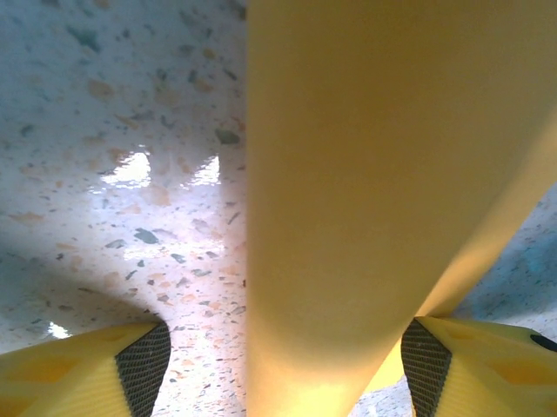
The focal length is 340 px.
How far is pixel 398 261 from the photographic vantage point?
8.4 cm

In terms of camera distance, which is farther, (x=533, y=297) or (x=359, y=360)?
(x=533, y=297)

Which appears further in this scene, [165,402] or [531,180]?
[165,402]

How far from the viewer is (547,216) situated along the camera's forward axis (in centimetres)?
10.4

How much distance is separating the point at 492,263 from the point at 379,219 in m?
0.066

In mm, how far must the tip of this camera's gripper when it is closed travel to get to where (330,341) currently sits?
16

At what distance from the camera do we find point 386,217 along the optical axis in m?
0.072

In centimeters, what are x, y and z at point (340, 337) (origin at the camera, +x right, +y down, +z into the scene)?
(1.8, 3.8, 9.8)

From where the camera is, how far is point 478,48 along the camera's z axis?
5.4cm

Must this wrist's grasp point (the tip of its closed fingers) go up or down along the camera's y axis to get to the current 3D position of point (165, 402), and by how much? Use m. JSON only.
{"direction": "down", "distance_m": 0.036}

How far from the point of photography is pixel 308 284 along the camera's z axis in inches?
3.14

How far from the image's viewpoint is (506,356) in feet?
0.224

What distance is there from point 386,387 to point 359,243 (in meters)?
0.148

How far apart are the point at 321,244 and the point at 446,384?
0.125ft

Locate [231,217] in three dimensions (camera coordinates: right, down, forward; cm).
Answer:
(-0.9, 0.2, 6.9)

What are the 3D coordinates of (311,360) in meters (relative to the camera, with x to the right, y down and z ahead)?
(0.010, 0.047, 0.105)

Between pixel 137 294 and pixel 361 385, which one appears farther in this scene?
pixel 361 385

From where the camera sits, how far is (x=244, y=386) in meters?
0.131

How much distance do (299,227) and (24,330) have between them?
0.218 ft

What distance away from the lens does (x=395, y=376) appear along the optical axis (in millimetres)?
170

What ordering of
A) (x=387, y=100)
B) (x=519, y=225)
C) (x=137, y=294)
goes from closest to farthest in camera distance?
(x=387, y=100) → (x=137, y=294) → (x=519, y=225)

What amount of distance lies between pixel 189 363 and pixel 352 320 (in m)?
0.053

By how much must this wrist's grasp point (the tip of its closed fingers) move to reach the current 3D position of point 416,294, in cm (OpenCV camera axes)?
(4.0, -0.8, 0.8)

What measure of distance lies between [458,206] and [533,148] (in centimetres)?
2.1

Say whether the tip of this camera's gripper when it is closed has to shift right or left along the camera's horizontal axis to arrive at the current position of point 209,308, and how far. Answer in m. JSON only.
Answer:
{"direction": "left", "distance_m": 0.019}

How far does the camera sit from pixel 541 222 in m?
0.106

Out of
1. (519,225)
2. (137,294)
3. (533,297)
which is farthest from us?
(533,297)
